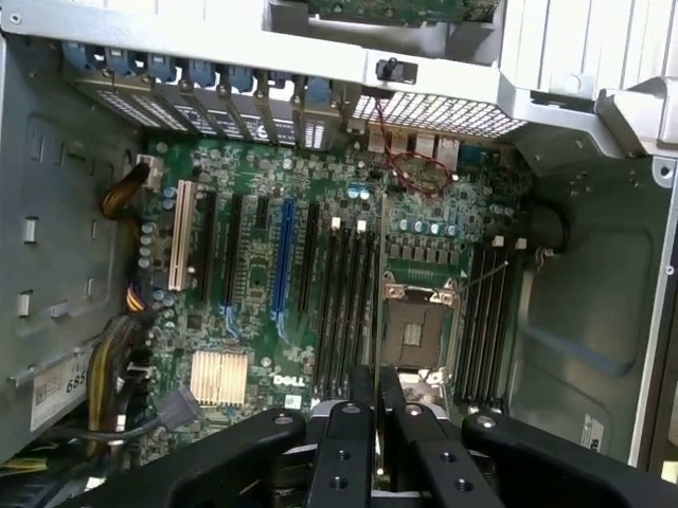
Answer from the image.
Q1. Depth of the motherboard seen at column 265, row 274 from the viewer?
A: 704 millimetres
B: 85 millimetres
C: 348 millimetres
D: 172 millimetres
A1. C

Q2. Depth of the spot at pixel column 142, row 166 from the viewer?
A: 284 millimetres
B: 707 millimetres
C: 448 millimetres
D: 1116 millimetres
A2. A

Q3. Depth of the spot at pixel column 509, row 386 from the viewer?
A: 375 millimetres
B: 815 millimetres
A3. A

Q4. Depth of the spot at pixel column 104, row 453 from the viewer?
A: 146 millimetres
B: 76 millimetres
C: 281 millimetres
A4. C

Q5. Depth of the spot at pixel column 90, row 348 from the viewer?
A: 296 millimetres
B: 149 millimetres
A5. A

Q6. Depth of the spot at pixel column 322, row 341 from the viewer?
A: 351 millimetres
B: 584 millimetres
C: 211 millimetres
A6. A

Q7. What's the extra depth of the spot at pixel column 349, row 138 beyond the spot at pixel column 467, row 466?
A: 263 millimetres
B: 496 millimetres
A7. A

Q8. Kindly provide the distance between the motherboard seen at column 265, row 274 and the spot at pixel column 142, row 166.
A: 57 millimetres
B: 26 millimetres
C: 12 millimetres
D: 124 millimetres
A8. D

